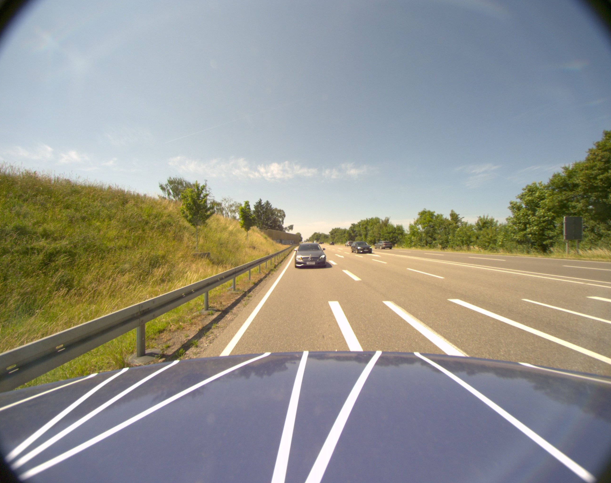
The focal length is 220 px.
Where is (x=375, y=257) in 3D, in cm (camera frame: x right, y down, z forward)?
(672, 150, 2055)

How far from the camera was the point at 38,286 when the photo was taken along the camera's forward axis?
7.45m

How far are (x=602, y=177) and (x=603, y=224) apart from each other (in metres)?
4.29

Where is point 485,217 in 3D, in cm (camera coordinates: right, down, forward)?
(2429, -327, 2894)

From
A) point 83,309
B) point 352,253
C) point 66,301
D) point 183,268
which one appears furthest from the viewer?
point 352,253

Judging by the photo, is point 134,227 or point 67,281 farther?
point 134,227

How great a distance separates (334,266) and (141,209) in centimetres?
1371

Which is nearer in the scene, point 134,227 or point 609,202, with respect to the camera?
point 134,227

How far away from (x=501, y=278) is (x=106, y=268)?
16.8 meters

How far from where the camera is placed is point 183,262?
527 inches

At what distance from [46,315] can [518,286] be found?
14.9 m

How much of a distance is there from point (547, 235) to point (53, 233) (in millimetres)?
34350

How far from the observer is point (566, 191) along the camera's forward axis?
1803 centimetres

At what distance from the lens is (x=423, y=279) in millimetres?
8851

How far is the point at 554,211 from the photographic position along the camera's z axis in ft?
59.9

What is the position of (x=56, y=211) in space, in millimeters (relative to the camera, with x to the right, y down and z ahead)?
(-12065, -1430, 10546)

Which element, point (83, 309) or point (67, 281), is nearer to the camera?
point (83, 309)

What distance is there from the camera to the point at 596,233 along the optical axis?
15315mm

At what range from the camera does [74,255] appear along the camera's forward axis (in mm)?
9320

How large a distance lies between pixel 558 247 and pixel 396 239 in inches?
1296

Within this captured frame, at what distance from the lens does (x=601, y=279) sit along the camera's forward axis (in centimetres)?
794

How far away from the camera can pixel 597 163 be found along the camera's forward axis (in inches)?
590

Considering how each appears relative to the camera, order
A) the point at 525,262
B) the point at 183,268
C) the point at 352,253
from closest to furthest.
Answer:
the point at 183,268
the point at 525,262
the point at 352,253
